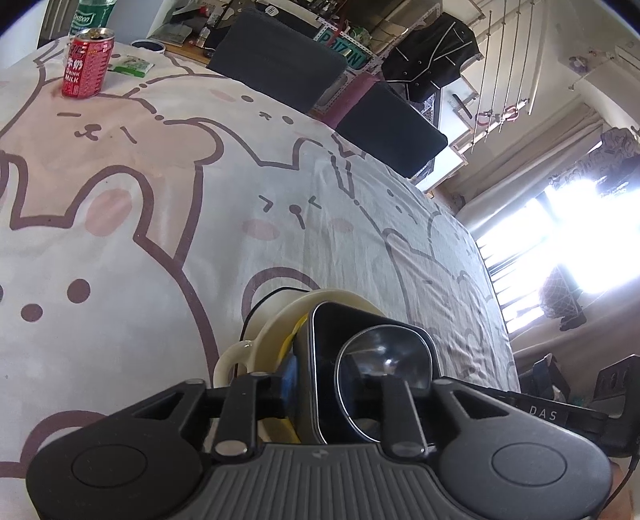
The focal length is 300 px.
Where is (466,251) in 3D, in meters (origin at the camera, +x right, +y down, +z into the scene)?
(0.411, -0.115, 0.758)

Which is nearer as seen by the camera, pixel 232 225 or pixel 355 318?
pixel 355 318

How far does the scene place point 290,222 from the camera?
1.219 ft

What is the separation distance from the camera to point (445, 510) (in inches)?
1.58

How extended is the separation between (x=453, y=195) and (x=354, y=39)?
2.16 meters

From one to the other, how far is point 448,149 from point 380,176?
202.8 cm

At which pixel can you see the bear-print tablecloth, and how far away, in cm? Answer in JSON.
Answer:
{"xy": [168, 256], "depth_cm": 24.9}

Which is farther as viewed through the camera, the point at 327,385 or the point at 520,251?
the point at 520,251

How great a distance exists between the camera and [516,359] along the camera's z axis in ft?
6.57

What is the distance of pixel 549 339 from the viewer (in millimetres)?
1804

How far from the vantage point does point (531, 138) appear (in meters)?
2.30

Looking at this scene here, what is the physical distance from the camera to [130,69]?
31.1cm

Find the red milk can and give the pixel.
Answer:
(86, 64)

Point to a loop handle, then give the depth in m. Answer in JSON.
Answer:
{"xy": [225, 361], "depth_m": 0.173}

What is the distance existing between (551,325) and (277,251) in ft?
7.95

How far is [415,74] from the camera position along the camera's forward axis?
1533 millimetres

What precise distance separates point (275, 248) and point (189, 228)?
3.98 inches

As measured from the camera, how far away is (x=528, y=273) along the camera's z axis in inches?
93.95

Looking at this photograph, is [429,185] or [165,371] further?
[429,185]

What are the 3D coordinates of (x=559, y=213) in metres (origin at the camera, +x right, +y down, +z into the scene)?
(2.347, -0.773, 2.147)
